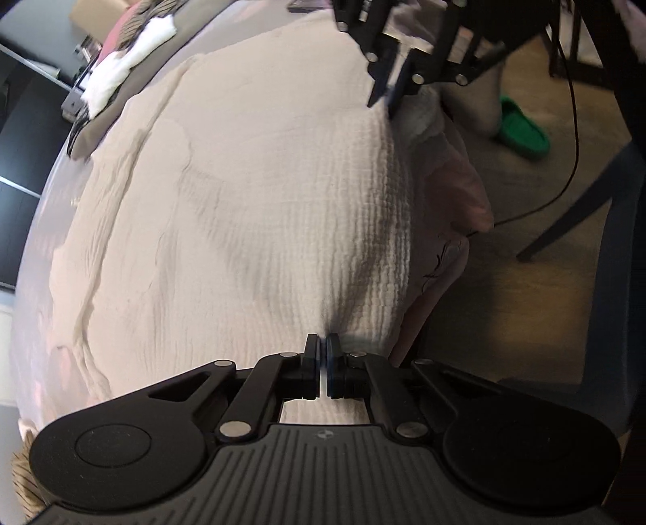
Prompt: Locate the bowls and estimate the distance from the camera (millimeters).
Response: bowls not visible

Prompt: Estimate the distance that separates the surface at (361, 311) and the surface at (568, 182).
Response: ~709 millimeters

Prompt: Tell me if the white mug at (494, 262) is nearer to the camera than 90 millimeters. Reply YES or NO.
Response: can't see any white mug

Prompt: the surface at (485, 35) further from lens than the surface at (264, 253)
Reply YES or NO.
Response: NO

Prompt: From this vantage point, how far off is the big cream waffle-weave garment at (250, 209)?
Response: ~216 millimeters

